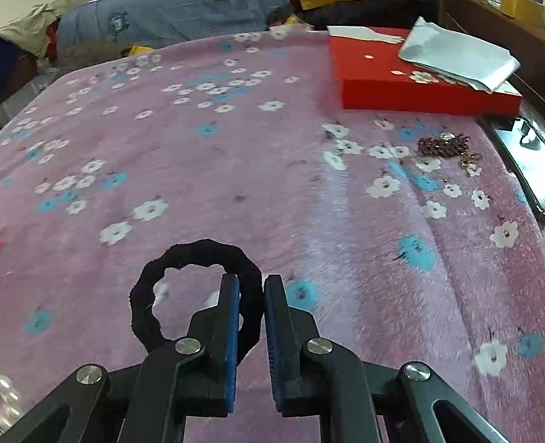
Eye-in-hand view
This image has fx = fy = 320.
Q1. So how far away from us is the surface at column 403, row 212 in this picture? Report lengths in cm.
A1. 21.9 cm

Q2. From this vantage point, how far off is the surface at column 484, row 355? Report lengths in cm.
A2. 14.4 cm

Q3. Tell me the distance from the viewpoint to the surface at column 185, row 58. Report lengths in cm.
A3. 48.6 cm

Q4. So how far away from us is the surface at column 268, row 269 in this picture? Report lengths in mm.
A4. 200 mm

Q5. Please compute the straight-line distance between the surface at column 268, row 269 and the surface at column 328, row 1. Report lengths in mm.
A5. 1145 mm

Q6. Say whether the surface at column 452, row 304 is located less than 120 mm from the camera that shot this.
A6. no

